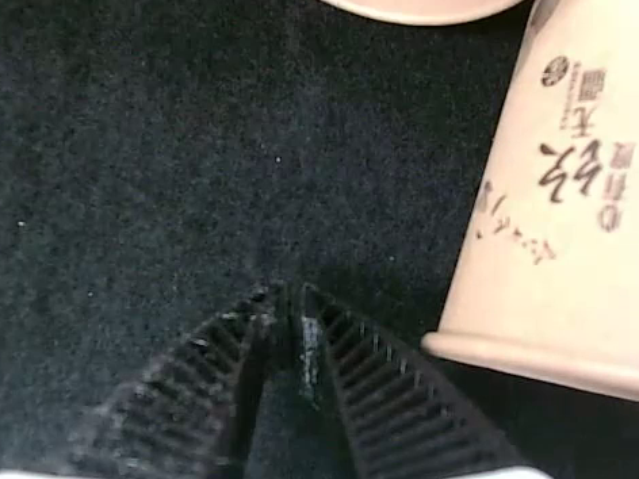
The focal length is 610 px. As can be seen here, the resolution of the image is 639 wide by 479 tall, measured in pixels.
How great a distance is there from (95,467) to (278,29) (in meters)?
0.123

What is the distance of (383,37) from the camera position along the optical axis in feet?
0.559

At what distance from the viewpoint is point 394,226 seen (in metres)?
0.168

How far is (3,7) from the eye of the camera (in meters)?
0.164

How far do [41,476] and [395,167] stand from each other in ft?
0.384

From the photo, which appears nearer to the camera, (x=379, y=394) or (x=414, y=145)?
(x=379, y=394)

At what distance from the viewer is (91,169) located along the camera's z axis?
164mm

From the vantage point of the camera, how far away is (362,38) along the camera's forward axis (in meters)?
0.170

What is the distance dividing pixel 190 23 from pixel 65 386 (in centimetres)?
10.1

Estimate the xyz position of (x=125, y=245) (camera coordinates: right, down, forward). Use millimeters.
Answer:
(-51, 2, 164)

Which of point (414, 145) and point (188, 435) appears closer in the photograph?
point (188, 435)

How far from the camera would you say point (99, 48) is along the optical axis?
0.166 meters

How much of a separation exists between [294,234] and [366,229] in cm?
2.0

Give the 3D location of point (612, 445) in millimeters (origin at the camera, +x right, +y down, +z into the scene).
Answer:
(77, 54, 159)

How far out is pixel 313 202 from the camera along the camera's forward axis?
0.548 feet

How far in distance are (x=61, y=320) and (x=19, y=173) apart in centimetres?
4.0

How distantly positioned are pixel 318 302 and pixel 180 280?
0.046m

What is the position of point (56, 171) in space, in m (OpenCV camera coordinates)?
(-0.069, -0.018, 0.164)

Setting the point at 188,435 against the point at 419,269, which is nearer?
the point at 188,435

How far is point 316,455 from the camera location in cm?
16.6

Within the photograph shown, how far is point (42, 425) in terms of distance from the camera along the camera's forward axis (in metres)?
0.160
